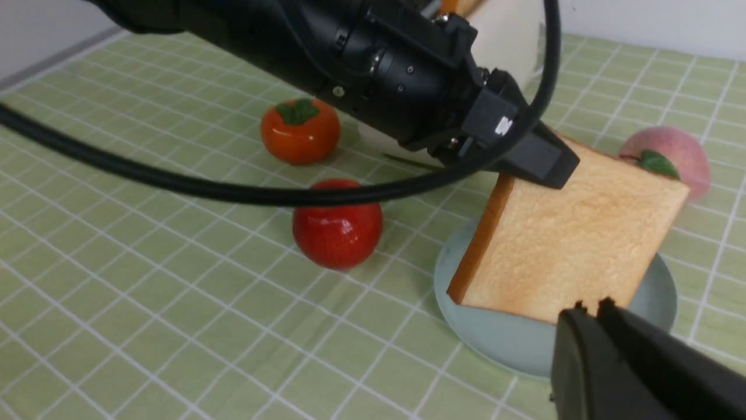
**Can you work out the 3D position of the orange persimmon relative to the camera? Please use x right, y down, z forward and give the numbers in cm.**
-9.1, -9.5, 57.1

